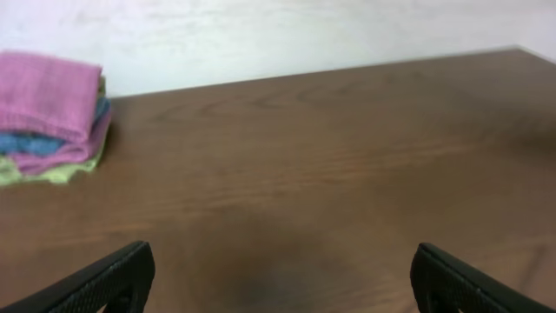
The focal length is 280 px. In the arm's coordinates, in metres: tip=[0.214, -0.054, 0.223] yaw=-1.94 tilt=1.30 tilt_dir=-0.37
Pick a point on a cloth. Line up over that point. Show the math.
Cloth: at (49, 85)
Going straight down, the gripper lands: below the image
Gap right in the image: about -0.314 m
Gap up in the image: about 0.300 m
Image right, in the arm's axes = (cos(yaw), sin(yaw)) = (cos(-1.94), sin(-1.94)) = (-0.361, -0.933)
Image up, in the arm's axes = (-sin(yaw), cos(yaw)) = (0.933, -0.361)
Move = gap right * image right + gap up * image up = -0.314 * (-0.361, -0.933) + 0.300 * (0.933, -0.361) = (0.393, 0.185) m
Target = tip + move = (0.214, -0.054) + (0.393, 0.185) = (0.607, 0.131) m
Length of the move = sqrt(0.393^2 + 0.185^2) = 0.434 m
Lined up to begin with (within 0.02 m)? 0.434 >= 0.02, so no
